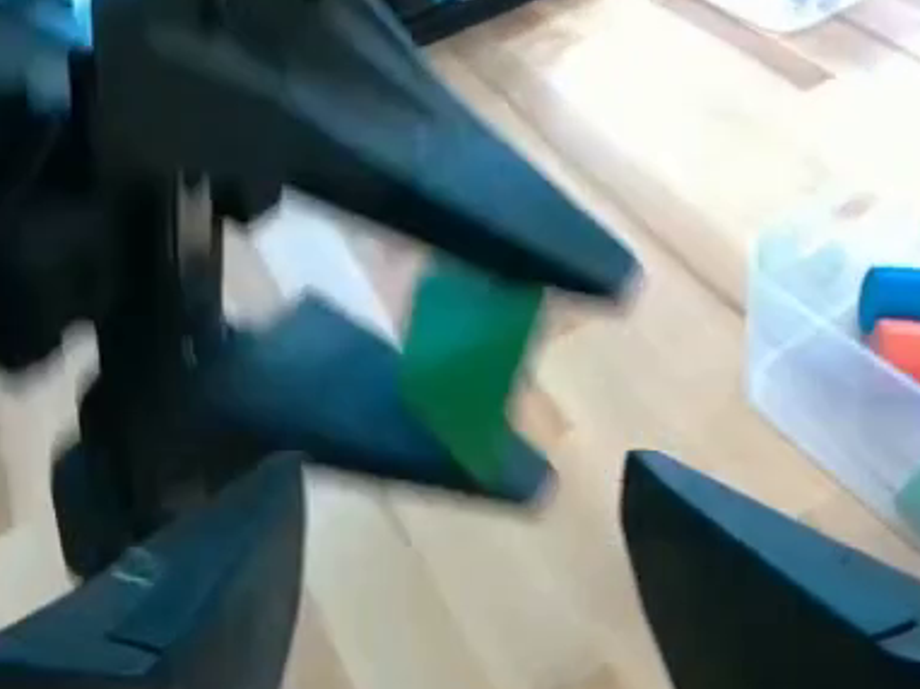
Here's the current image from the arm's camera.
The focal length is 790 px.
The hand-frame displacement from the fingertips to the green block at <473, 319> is 1 millimeter left, 18 millimeters up and 23 millimeters forward.
